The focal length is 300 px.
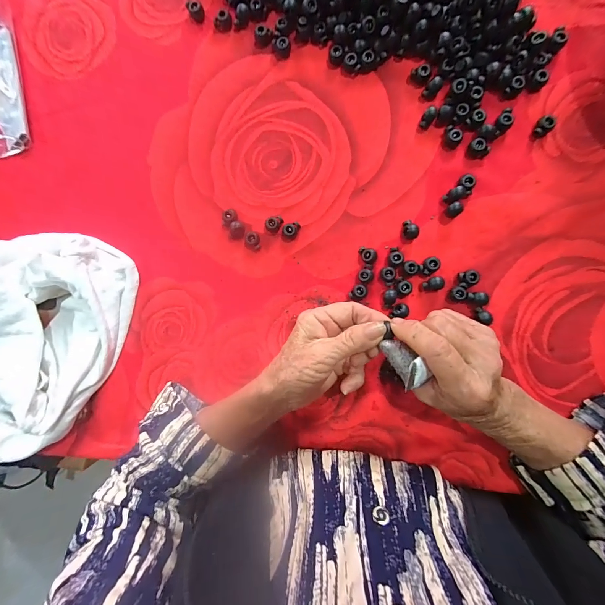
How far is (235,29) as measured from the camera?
0.316 metres

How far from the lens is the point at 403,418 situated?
0.973 feet

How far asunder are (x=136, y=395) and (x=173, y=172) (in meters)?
0.244

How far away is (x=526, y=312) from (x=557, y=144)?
16.3 centimetres

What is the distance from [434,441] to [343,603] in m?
0.162

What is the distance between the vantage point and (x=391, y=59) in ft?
1.001

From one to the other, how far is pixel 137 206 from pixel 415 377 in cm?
32.3

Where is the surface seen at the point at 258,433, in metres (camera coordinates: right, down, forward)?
(-0.041, 0.121, 0.279)

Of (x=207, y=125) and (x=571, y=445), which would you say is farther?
(x=207, y=125)

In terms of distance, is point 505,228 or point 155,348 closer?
point 505,228

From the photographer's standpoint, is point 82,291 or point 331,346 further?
point 82,291

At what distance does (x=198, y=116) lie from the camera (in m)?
0.321

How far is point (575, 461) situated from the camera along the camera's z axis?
9.40 inches

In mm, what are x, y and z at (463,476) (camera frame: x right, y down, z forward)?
(153, 165, 287)

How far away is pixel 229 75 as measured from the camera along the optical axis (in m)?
0.319

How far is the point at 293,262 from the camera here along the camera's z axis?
0.317 meters

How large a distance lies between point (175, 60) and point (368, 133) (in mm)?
222

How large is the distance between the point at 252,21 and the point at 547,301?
0.408m

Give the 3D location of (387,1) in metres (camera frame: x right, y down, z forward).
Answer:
(0.079, -0.279, 0.280)

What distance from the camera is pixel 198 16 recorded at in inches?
12.50

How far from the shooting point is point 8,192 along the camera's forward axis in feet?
1.115
